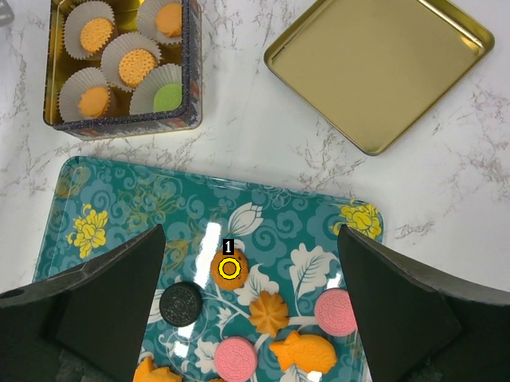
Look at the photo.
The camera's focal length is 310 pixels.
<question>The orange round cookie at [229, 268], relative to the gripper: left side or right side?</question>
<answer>Going by the photo, left.</answer>
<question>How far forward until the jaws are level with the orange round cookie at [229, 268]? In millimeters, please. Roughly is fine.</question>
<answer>Roughly 70 mm ahead of the tips.</answer>
